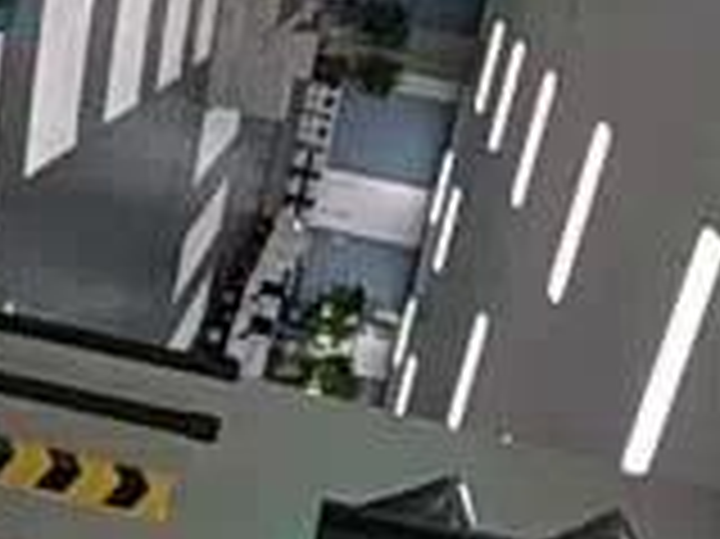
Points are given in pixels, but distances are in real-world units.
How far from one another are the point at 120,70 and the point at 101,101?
0.768ft

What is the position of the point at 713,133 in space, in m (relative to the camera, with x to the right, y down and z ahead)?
(1.633, -0.642, 4.709)

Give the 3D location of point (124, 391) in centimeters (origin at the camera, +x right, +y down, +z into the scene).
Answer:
(-78.4, 40.3, 321.6)

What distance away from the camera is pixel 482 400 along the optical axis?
8.557 metres

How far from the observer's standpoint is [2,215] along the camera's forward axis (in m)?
3.162

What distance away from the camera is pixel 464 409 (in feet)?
29.962

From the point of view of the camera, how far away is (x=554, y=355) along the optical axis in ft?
21.667

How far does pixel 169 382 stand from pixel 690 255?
2545mm

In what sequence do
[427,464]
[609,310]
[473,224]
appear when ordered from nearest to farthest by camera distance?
[427,464]
[609,310]
[473,224]

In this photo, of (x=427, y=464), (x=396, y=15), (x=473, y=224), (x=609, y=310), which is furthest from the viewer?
(x=396, y=15)

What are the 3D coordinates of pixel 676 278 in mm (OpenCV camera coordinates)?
(1462, 36, 4724)

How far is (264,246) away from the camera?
12.955 meters

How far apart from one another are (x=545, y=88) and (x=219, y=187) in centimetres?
312.8

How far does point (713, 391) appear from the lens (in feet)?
13.371

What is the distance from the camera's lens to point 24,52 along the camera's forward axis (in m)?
3.000

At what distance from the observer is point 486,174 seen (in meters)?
11.291

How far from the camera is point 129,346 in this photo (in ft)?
9.681

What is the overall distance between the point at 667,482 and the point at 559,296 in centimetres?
357.7

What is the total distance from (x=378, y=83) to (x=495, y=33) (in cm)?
292.0

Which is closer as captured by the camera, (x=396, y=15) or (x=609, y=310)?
(x=609, y=310)

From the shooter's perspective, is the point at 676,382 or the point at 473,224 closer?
the point at 676,382

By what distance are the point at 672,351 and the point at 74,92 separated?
281.1 cm

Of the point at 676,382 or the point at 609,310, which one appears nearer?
the point at 676,382
